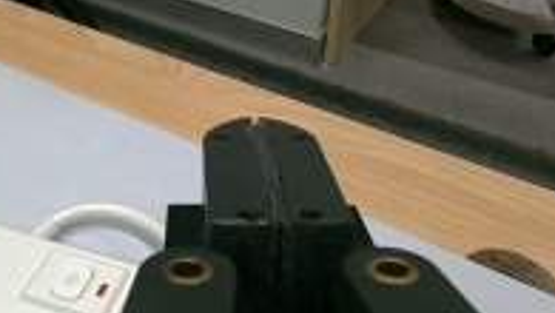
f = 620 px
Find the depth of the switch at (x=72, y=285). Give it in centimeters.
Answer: About 24.9 cm
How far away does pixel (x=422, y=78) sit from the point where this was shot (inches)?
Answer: About 61.5 in
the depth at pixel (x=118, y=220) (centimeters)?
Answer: About 30.4 cm
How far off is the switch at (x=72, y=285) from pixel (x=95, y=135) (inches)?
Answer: About 5.3 in
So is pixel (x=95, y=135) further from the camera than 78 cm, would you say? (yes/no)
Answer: No
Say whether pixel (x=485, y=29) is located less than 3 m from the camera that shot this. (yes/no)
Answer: Yes
